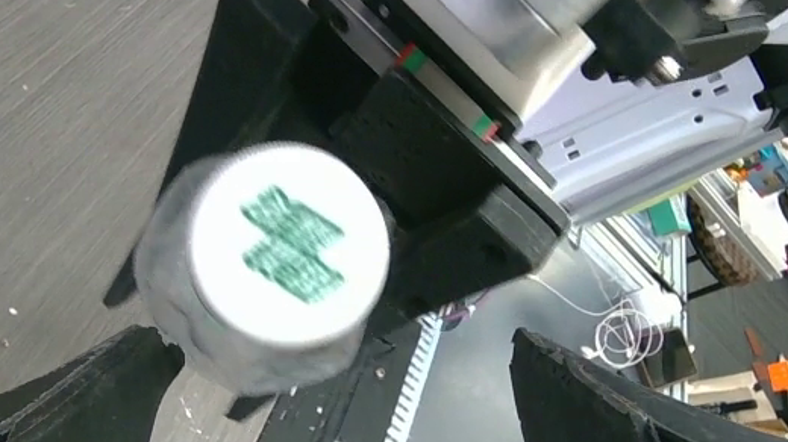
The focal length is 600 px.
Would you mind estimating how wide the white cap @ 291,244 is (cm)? 2.9
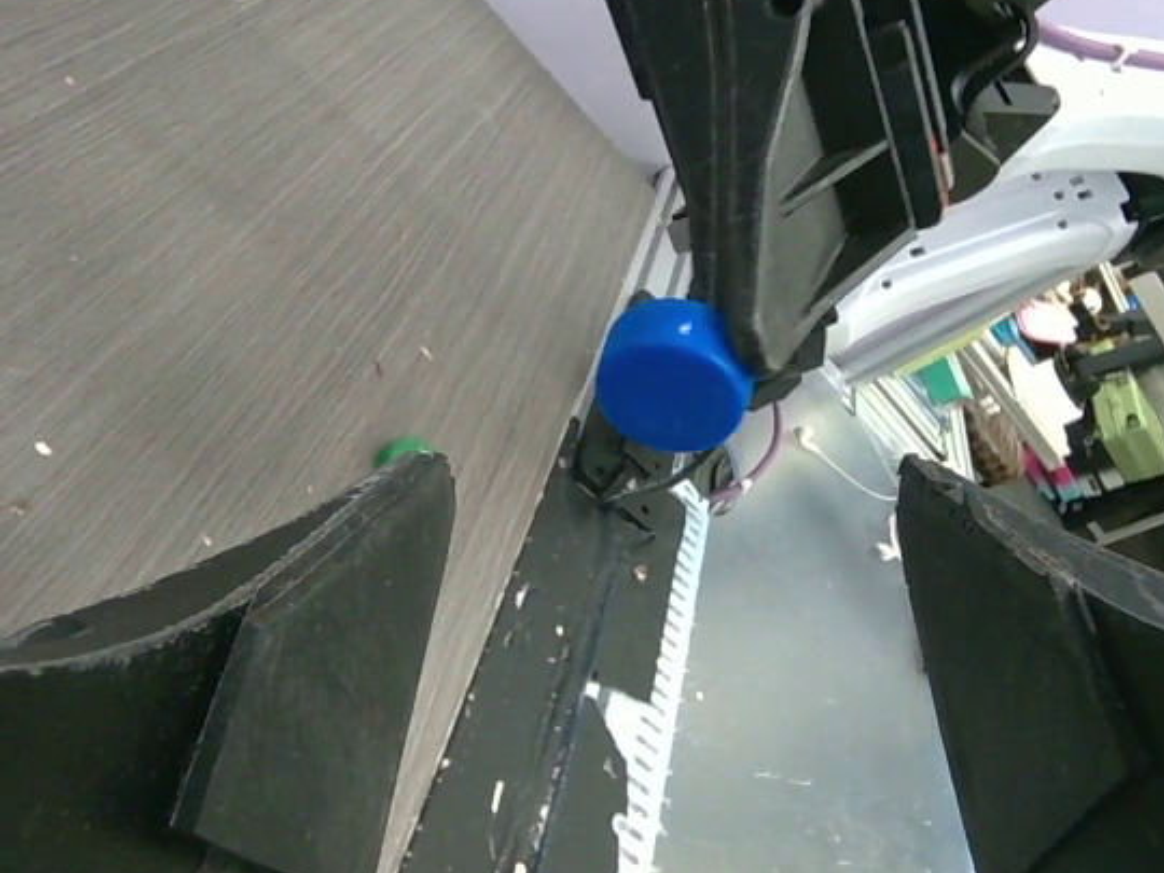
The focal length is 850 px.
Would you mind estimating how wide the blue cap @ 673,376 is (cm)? 2.9
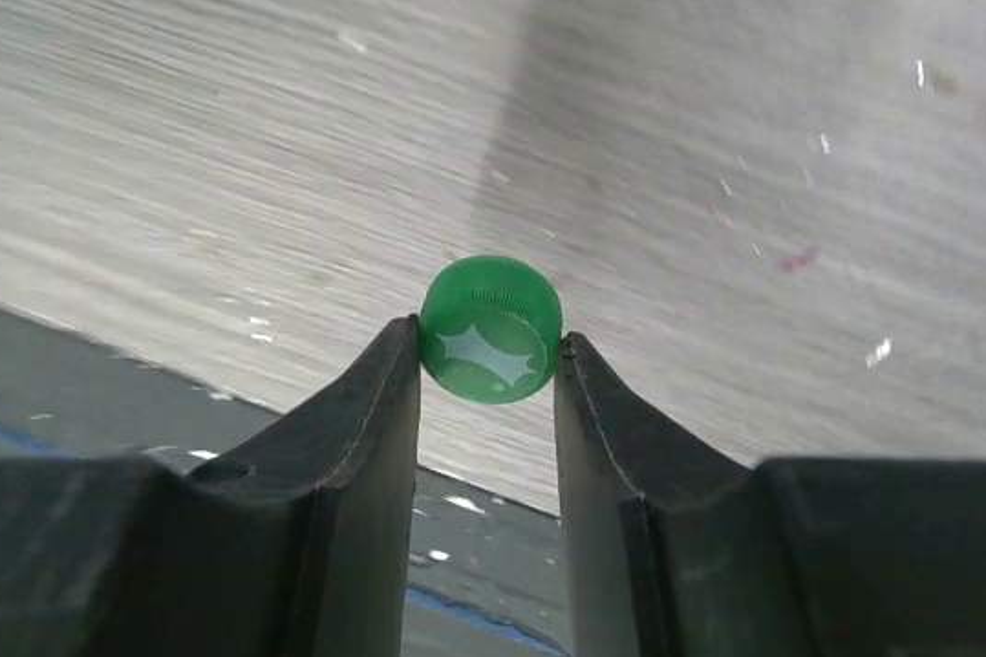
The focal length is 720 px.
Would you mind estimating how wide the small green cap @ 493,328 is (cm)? 2.7
